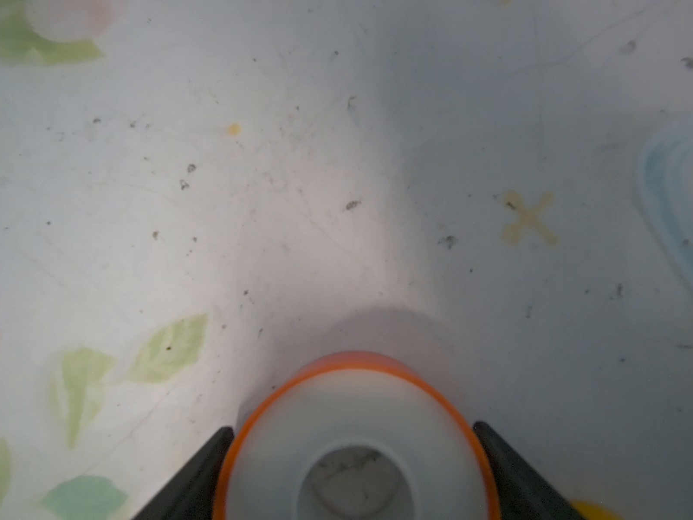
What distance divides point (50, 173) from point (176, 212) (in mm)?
51

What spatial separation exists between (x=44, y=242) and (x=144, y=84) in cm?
6.6

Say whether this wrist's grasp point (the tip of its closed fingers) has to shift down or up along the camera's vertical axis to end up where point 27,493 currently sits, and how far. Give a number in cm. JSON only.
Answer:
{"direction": "down", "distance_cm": 1.9}

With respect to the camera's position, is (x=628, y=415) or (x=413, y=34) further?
(x=413, y=34)

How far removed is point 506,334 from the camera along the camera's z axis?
101 mm

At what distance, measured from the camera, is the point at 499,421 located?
0.317 feet

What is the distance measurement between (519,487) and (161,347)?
112mm

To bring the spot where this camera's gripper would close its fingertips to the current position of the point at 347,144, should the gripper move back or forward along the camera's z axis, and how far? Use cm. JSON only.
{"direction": "forward", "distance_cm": 1.8}

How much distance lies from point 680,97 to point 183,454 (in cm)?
21.6

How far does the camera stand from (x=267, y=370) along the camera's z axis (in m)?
0.100

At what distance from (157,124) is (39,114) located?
0.046 m

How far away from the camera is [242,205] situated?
108 mm

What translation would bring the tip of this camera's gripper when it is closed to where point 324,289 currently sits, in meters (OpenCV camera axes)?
(-0.008, -0.044, 0.010)

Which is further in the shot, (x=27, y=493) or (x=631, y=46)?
(x=631, y=46)

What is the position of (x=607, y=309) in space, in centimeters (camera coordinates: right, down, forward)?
(9.1, 1.6, 10.2)

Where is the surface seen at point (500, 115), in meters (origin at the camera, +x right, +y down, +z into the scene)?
(0.058, -0.050, 0.112)

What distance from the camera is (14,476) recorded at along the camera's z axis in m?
0.095

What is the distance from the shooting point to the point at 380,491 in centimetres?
9.4

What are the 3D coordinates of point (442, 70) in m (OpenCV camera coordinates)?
(0.037, -0.068, 0.115)

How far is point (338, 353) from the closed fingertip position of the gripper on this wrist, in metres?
0.025

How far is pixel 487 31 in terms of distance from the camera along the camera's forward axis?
11.7cm

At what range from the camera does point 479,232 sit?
10.6 cm

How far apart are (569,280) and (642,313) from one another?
0.026m

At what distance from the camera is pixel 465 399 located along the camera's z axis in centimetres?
9.8
